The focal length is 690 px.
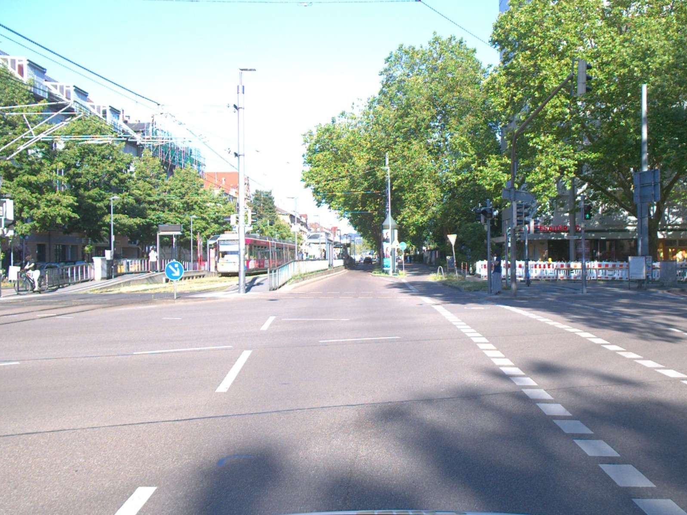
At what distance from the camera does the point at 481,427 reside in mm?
6081

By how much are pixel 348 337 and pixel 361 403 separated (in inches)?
192

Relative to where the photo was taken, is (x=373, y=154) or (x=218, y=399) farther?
(x=373, y=154)

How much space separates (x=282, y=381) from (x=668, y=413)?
4078 millimetres

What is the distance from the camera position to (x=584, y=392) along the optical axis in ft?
24.4

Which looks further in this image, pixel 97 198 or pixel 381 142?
pixel 381 142

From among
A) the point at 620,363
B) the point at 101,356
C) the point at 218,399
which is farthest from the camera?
the point at 101,356

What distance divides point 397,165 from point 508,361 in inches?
2207

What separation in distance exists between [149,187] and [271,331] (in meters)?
67.3

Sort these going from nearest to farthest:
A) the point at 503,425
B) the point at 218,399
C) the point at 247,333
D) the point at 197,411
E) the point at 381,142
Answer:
the point at 503,425 → the point at 197,411 → the point at 218,399 → the point at 247,333 → the point at 381,142

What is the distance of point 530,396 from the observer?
23.4 feet

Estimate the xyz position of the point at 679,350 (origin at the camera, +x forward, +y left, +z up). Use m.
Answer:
(10.35, -5.12, -1.35)

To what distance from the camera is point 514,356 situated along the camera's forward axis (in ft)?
31.8

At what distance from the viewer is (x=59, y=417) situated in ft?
21.1

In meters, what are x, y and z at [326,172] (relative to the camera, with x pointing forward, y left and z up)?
(79.80, 1.92, 9.28)

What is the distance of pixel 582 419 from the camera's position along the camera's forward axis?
6259mm

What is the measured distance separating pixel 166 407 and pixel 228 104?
871 inches

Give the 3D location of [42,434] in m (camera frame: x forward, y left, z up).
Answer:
(5.69, 2.41, -1.36)

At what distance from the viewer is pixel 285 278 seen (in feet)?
111

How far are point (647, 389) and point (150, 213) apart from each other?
240ft

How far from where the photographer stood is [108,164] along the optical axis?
6091cm

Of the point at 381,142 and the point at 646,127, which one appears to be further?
the point at 381,142

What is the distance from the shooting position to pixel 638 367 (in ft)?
29.5
